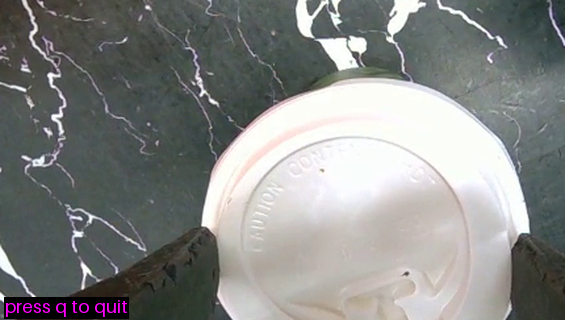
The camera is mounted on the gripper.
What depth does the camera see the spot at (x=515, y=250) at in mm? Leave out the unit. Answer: 132
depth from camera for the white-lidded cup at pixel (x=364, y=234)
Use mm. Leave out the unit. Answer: 144
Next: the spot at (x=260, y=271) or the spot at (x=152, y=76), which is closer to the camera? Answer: spot at (x=260, y=271)
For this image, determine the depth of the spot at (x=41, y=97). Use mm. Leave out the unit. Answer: 269
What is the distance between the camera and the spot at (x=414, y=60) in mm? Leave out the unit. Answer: 243
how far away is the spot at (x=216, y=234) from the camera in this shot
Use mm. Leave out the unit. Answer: 149
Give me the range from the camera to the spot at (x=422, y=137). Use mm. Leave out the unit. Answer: 137
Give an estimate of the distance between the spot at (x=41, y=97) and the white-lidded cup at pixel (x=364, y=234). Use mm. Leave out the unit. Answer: 183
